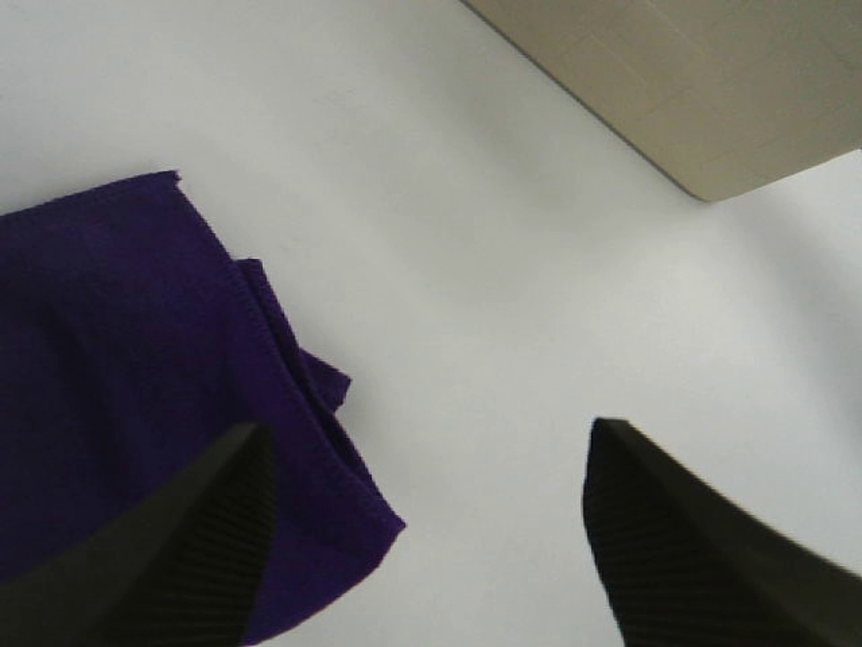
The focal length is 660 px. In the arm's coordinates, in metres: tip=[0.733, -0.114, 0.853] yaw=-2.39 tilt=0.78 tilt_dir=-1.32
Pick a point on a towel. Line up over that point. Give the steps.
Towel: at (123, 391)
Spot straight below the gripper: (268, 483)
Error right in the image ≈ -0.048 m
Error up in the image ≈ 0.027 m
Image right, in the arm's axes = (cos(yaw), sin(yaw)) = (cos(-2.39), sin(-2.39)) = (-0.731, -0.683)
Image up, in the arm's axes = (-sin(yaw), cos(yaw)) = (0.683, -0.731)
Move = error right × image right + error up × image up = -0.048 × (-0.731, -0.683) + 0.027 × (0.683, -0.731) = (0.054, 0.013) m
Target = tip + move = (0.733, -0.114) + (0.054, 0.013) = (0.787, -0.101) m
Length of the move = √(0.054² + 0.013²) = 0.056 m
Lined up before the move (within 0.02 m)? 0.056 ≥ 0.02, so no
